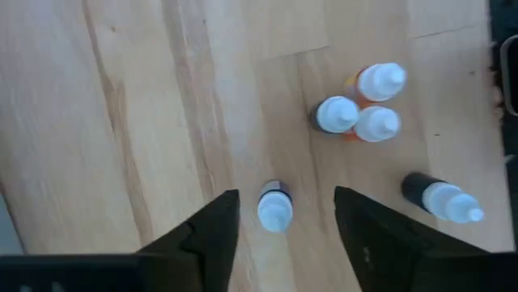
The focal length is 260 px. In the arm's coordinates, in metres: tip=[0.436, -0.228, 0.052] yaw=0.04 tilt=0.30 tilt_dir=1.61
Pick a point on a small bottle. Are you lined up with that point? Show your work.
Small bottle: at (439, 197)
Spot straight below the gripper: (278, 177)
Gap right in the image ≈ 0.077 m
Gap up in the image ≈ -0.005 m
Image right, in the arm's axes = (cos(yaw), sin(yaw)) = (cos(0.04), sin(0.04)) = (0.999, 0.040)
Image up, in the arm's axes = (-sin(yaw), cos(yaw)) = (-0.040, 0.999)
Move = gap right · image right + gap up · image up = 0.077 · (0.999, 0.040) + (-0.005) · (-0.040, 0.999) = (0.077, -0.002) m
New position = tip + move = (0.436, -0.228) + (0.077, -0.002) = (0.513, -0.230) m
Distance to move = √(0.077² + (-0.002)²) = 0.077 m
Lined up (within 0.02 m)? 0.077 ≥ 0.02, so no
